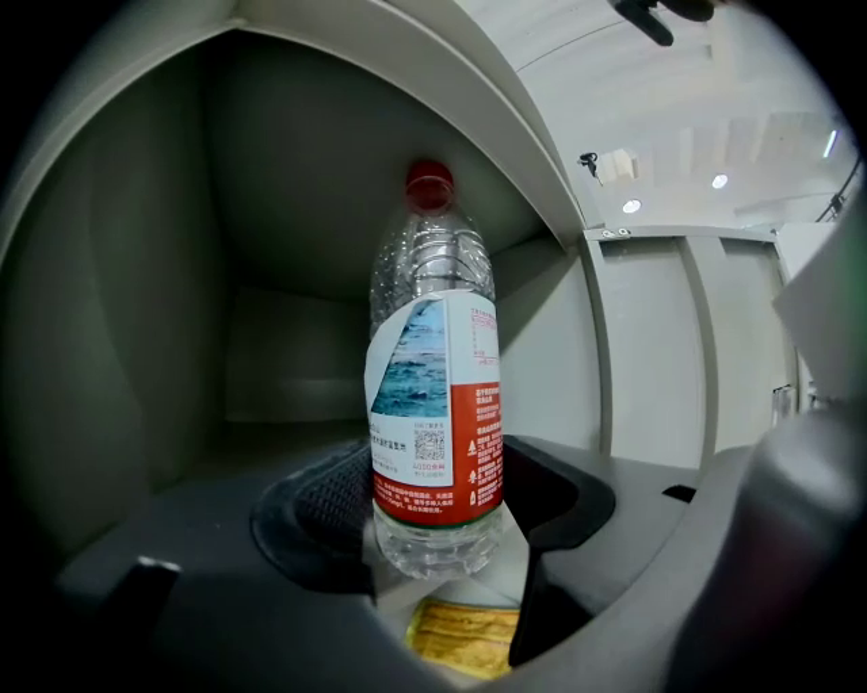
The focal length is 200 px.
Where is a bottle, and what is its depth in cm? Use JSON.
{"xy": [431, 371], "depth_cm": 6.8}
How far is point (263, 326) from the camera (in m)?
0.288
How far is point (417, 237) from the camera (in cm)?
8.4
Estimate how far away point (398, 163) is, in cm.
10.4
